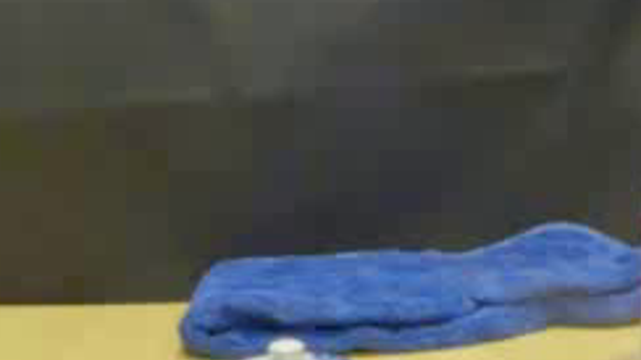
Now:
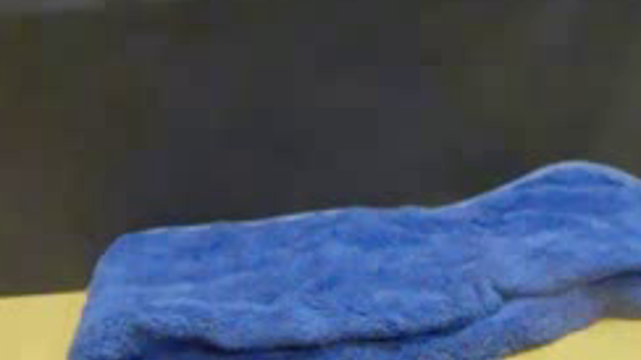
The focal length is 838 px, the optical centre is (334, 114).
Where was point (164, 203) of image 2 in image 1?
[256, 242]
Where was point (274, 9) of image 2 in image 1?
[337, 103]
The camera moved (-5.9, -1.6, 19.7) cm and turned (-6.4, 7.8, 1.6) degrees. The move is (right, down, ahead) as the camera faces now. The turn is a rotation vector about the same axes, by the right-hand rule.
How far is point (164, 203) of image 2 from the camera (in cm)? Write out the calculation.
In image 1: (256, 242)
Lens distortion: too large to triangulate
Estimated depth ≈ 50.6 cm
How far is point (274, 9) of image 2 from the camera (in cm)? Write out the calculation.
In image 1: (337, 103)
Lens distortion: too large to triangulate
Estimated depth ≈ 50.2 cm
